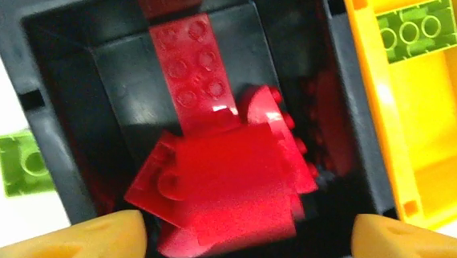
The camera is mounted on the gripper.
If a cloth were dragged sideways across the view toward the left, which would be the final one it met, the blurred red lego at (228, 200) or the green lego at (416, 30)?
the blurred red lego

To crop this photo so the green lego at (416, 30) is cut out but the blurred red lego at (228, 200) stays in, which side should be trimmed: left or right?
right

